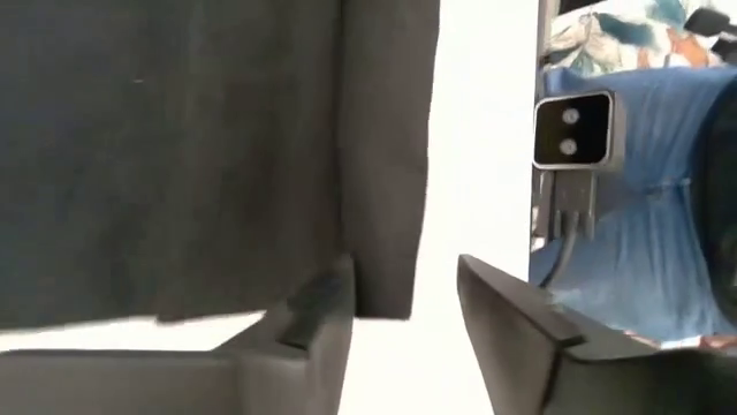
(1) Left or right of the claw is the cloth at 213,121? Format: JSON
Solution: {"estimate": "left"}
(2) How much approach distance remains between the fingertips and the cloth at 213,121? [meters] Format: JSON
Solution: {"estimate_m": 0.026}
